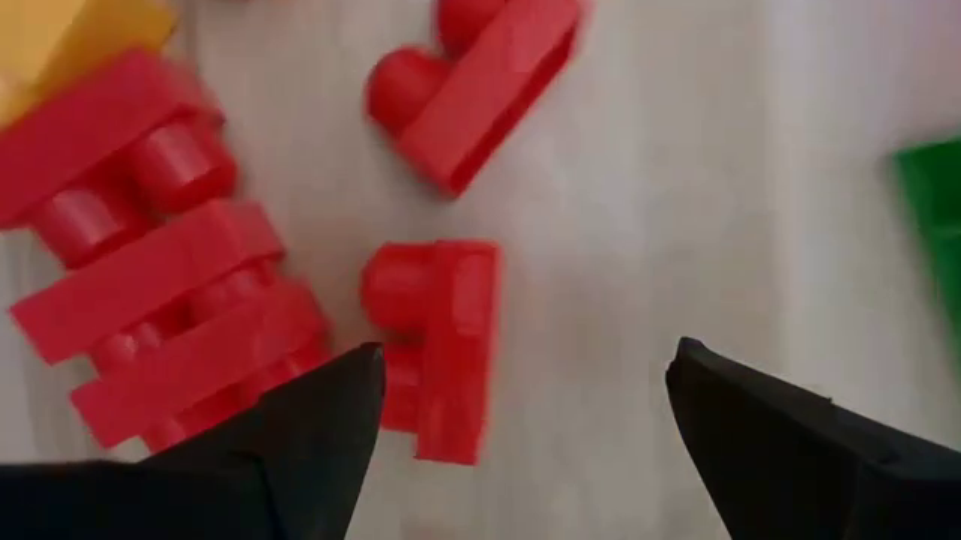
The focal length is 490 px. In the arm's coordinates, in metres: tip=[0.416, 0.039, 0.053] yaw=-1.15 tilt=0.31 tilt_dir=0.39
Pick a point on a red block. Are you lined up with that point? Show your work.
Red block: pixel (428, 290)
Spot straight below the gripper: (511, 317)
Offset right in the image ≈ -0.025 m
Offset up in the image ≈ 0.012 m
Image right, in the arm's axes = (cos(yaw), sin(yaw)) = (cos(-1.15), sin(-1.15)) = (0.408, -0.913)
Image up, in the arm's axes = (-sin(yaw), cos(yaw)) = (0.913, 0.408)
Move = offset right · image right + offset up · image up = -0.025 · (0.408, -0.913) + 0.012 · (0.913, 0.408) = (0.001, 0.028) m
Goal = tip + move = (0.416, 0.039) + (0.001, 0.028) = (0.417, 0.067) m
Length of the move = √(0.001² + 0.028²) = 0.028 m
Lined up (within 0.02 m)? 0.028 ≥ 0.02, so no
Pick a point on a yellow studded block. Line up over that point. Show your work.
Yellow studded block: pixel (62, 35)
Spot straight below the gripper: (511, 317)
Offset right in the image ≈ -0.119 m
Offset up in the image ≈ 0.079 m
Image right, in the arm's axes = (cos(yaw), sin(yaw)) = (cos(-1.15), sin(-1.15)) = (0.408, -0.913)
Image up, in the arm's axes = (-sin(yaw), cos(yaw)) = (0.913, 0.408)
Move = offset right · image right + offset up · image up = -0.119 · (0.408, -0.913) + 0.079 · (0.913, 0.408) = (0.024, 0.141) m
Goal = tip + move = (0.416, 0.039) + (0.024, 0.141) = (0.440, 0.180) m
Length of the move = √(0.024² + 0.141²) = 0.143 m
Lined up already (within 0.02 m)? 0.143 ≥ 0.02, so no
